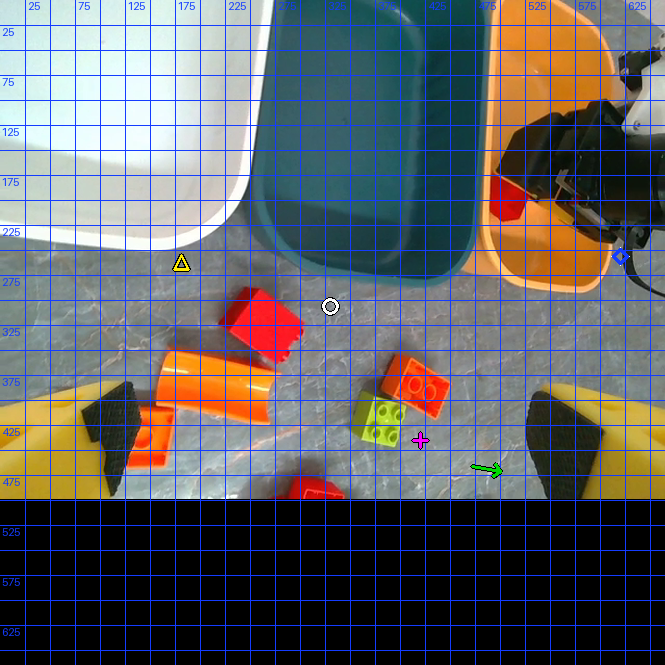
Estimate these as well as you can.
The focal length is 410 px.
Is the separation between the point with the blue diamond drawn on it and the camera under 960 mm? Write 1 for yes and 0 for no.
1
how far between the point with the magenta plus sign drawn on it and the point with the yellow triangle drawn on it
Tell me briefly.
Around 241 mm.
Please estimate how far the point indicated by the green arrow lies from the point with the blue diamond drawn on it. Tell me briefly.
approx 297 mm
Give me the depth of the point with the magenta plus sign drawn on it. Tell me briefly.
338 mm or so.
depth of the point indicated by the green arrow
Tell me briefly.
About 380 mm.
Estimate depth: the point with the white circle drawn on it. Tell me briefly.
306 mm.
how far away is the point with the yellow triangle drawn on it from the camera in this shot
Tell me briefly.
Approximately 259 mm.
